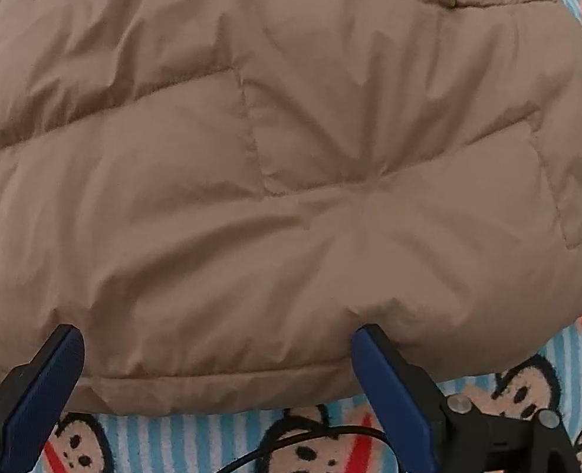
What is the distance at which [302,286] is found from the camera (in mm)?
114

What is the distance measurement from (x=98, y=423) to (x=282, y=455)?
10.7 centimetres

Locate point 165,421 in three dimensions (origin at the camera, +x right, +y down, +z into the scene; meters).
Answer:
(-0.062, 0.100, 0.168)

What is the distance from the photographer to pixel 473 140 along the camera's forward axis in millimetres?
116

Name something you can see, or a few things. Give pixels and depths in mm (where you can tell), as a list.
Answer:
- blue striped monkey-print blanket [344, 466]: 156 mm
- black cable [223, 472]
- tan quilted puffer garment [244, 159]: 122 mm

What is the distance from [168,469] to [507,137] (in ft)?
0.72

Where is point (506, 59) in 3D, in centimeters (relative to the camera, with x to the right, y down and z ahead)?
(8.7, -6.5, 11.0)

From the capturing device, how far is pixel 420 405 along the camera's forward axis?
0.07 metres

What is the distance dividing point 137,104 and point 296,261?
0.08 m

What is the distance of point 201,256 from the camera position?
118mm

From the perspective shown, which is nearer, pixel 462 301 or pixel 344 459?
pixel 462 301

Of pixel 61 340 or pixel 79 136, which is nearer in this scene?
pixel 61 340

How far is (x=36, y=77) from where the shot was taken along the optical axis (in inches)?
4.61

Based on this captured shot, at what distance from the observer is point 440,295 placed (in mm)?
104

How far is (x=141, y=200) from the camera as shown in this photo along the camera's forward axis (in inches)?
4.66

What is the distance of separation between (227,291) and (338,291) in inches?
1.41

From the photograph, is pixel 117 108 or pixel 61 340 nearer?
pixel 61 340

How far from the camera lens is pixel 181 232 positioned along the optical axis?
0.386 ft
